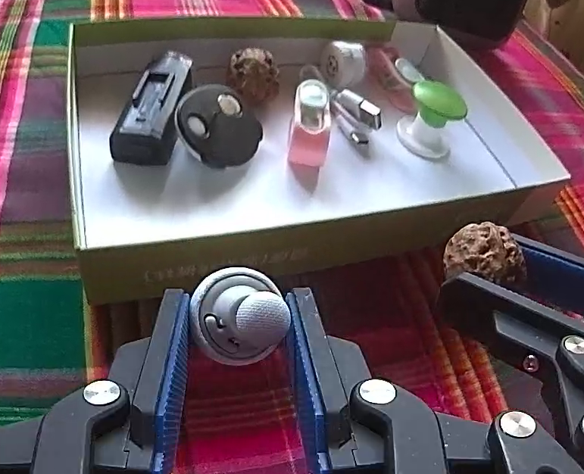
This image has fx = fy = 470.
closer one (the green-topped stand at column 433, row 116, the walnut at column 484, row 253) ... the walnut
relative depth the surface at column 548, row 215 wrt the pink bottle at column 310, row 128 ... 4 cm
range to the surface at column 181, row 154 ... 21 cm
